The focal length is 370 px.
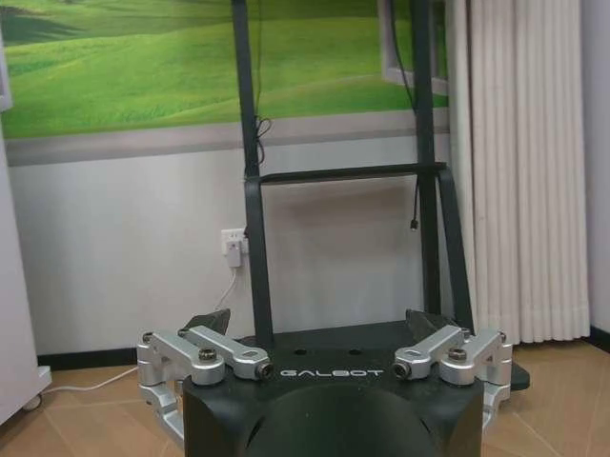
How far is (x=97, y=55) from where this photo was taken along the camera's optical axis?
3.754ft

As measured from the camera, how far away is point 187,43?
1151 millimetres

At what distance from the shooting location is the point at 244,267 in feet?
4.004

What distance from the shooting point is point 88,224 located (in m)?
1.199

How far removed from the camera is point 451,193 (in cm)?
98.3

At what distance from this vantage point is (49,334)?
1.230m

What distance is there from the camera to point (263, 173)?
3.960 feet

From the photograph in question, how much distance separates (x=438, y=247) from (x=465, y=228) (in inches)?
3.71

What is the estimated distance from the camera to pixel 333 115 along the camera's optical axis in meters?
1.193

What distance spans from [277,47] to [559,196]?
0.964 m

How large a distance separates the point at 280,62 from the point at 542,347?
1.209 metres

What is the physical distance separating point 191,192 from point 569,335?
1.254 meters

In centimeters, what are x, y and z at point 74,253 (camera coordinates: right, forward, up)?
(-73.9, 120.7, -7.5)

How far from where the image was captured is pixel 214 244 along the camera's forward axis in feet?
4.007

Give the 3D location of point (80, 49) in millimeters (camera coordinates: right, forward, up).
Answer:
(-681, 1140, 560)

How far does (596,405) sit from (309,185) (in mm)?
929

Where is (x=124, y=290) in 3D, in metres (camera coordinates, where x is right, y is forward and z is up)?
(-0.585, 1.227, -0.199)

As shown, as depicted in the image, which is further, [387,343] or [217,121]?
[217,121]

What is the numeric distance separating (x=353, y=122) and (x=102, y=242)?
90.2 cm

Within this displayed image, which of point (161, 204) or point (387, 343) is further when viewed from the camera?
point (161, 204)
